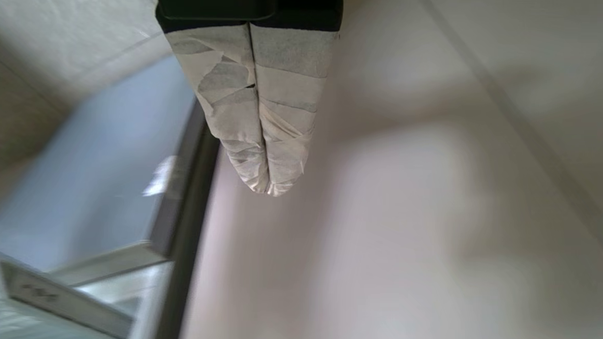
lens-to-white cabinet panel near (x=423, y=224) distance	16 in.
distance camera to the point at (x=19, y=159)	56 in.
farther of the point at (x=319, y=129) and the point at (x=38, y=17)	The point at (x=38, y=17).
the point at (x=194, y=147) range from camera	28 in.
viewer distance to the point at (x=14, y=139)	53 in.
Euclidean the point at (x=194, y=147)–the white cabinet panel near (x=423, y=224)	19 in.
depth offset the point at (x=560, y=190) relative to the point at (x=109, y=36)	-28 in.
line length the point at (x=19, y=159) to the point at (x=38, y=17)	27 in.
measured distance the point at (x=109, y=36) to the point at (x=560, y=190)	48 in.
